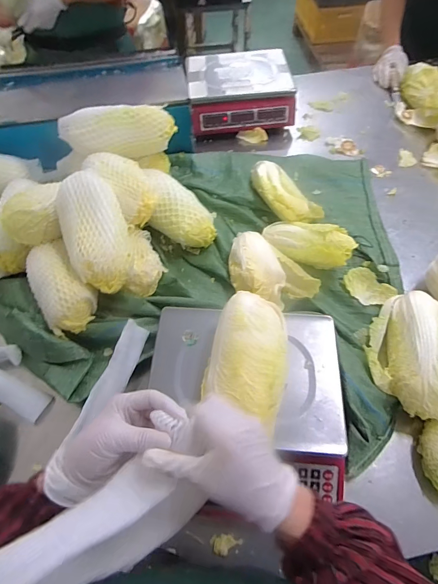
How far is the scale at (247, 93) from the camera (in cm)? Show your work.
Edge pixels: (189, 97), (294, 85)
True size ~ 31.9 cm
Size in the image = sqrt((294 - 189)**2 + (97 - 85)**2) = 106 px
Focal length ~ 350 px
Distance from the camera = focal length * true size / size in the image = 350 * 31.9 / 106 = 105.3 cm
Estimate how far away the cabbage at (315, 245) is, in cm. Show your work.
Edge pixels: (266, 240), (357, 244)
True size ~ 20.0 cm
Size in the image = sqrt((357 - 266)**2 + (244 - 240)**2) = 91 px
Distance from the camera = focal length * true size / size in the image = 350 * 20.0 / 91 = 76.9 cm
